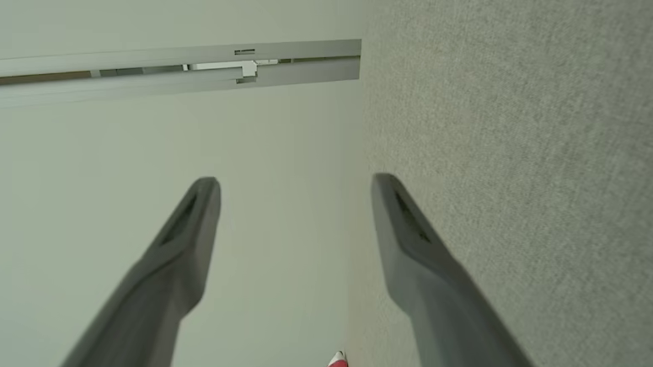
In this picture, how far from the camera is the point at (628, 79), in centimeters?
13.4 cm
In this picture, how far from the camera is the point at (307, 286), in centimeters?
107.2 cm
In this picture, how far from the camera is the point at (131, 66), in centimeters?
68.3 cm
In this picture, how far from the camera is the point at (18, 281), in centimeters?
88.6 cm
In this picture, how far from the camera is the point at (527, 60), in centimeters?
17.3 cm
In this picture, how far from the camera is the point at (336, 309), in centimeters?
113.3 cm
